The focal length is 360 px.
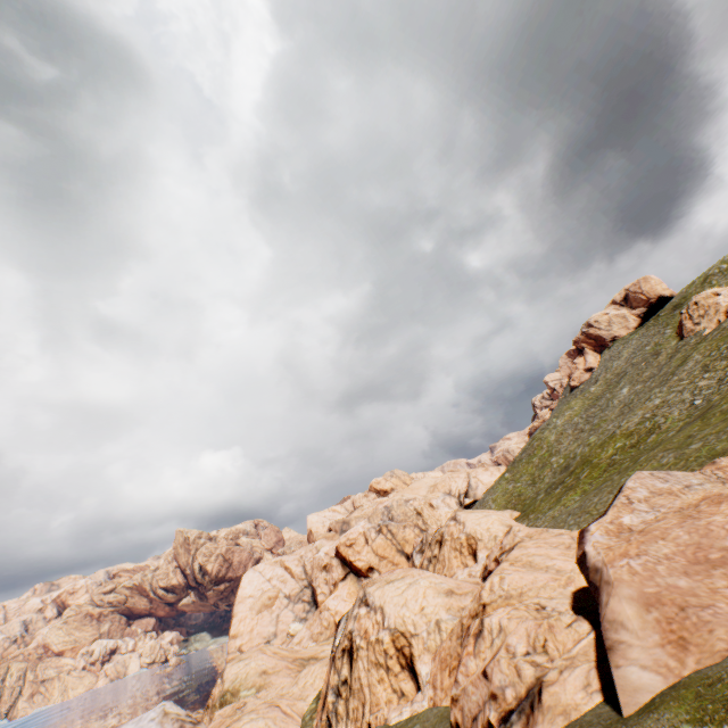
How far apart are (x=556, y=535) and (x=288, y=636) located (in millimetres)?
70321

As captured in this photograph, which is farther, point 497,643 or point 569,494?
point 569,494

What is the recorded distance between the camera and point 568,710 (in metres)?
8.15

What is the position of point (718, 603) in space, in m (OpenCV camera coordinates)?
(7.28, 4.92, 7.48)

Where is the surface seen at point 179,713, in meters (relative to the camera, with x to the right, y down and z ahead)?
(-7.75, 14.67, 15.27)

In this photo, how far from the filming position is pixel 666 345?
2837 inches

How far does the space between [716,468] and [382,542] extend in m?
64.9

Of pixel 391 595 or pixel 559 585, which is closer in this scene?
pixel 559 585

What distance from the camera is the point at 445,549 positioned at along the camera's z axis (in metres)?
34.8

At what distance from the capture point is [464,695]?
12.1 metres

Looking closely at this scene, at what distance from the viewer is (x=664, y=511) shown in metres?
13.3

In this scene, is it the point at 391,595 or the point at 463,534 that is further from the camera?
the point at 463,534

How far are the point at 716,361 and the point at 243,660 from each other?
6397cm

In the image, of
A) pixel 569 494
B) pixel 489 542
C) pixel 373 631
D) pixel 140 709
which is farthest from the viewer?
pixel 140 709

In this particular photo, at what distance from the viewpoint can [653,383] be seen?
194 feet

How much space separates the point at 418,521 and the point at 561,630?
68.3 m

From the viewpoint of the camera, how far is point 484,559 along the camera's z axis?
98.6 ft

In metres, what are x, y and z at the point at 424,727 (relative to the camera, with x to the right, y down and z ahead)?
(2.37, 14.14, 14.16)

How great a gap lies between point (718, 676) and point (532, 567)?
13476mm

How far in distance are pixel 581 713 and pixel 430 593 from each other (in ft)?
48.7

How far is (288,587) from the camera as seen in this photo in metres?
78.9

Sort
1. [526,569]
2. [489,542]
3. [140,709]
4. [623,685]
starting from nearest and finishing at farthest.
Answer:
[623,685] → [526,569] → [489,542] → [140,709]

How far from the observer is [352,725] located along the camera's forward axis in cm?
1934
